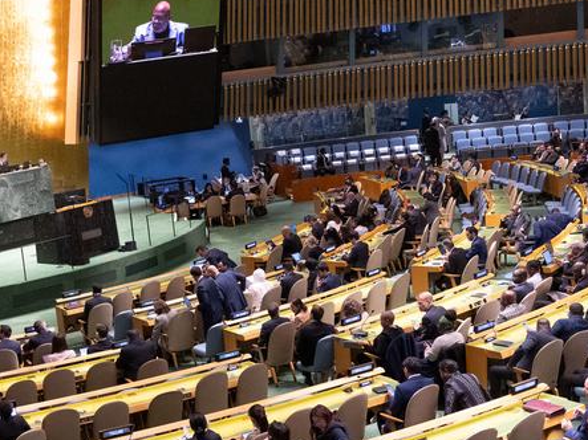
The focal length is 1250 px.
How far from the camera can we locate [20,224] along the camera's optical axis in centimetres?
2388

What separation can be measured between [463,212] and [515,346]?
13.3 m

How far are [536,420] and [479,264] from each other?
915cm

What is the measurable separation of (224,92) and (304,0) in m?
2.93

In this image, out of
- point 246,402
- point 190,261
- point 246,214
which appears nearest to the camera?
point 246,402

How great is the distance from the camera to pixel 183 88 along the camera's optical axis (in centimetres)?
2764

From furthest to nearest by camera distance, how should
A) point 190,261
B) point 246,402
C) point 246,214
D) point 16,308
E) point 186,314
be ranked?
point 246,214, point 190,261, point 16,308, point 186,314, point 246,402

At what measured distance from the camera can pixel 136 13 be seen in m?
26.2

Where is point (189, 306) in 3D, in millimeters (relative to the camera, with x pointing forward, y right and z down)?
(17683, -1485, 1236)

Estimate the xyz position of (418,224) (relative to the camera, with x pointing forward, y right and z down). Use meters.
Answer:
(22.85, 2.20, 0.09)

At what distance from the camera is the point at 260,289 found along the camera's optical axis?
18.0 meters

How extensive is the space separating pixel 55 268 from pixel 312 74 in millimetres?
12049

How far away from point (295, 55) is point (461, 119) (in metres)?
7.20

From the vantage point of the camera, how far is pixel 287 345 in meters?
15.2

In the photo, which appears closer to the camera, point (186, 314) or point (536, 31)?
point (186, 314)

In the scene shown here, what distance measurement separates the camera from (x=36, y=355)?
49.2ft

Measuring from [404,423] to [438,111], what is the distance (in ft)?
88.5

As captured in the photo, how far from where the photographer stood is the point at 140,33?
2638 centimetres

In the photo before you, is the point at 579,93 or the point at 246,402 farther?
the point at 579,93

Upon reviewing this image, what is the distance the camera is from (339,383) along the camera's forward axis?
12.6 meters

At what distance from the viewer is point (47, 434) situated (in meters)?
11.8

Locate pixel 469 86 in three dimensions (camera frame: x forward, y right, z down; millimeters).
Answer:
(33500, 4485, -3452)

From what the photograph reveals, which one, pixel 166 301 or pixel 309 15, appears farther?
pixel 309 15
